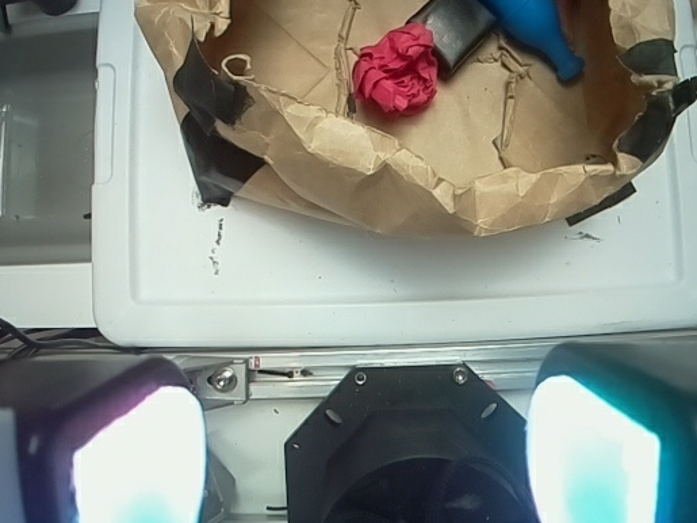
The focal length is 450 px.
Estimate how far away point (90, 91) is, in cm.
29.8
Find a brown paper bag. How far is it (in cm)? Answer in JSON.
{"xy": [257, 10], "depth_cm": 29.5}
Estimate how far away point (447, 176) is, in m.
0.288
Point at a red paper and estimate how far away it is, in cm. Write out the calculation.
Position in the image: (395, 69)
Opposite edges: (395, 30), (395, 114)
Span in the image = 114 - 30 = 84 px
Real span ≈ 4.9 cm
Distance = focal length * real span / span in the image = 450 * 4.9 / 84 = 26.2 cm
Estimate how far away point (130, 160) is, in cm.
28.6
